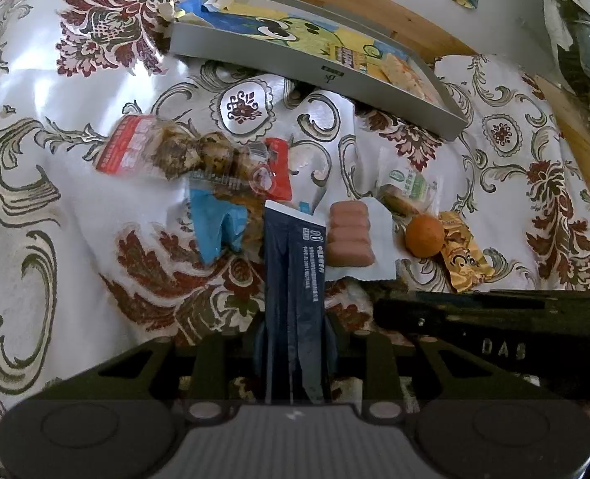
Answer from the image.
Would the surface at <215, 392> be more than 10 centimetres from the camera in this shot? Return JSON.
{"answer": false}
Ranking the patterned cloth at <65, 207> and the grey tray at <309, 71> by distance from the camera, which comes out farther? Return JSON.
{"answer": "grey tray"}
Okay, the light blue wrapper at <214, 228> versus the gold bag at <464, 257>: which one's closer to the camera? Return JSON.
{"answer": "light blue wrapper"}
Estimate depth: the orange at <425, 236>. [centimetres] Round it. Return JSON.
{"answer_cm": 24}
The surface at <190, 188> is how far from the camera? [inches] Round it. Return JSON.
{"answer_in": 8}
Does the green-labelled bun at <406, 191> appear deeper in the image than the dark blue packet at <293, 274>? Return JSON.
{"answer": true}
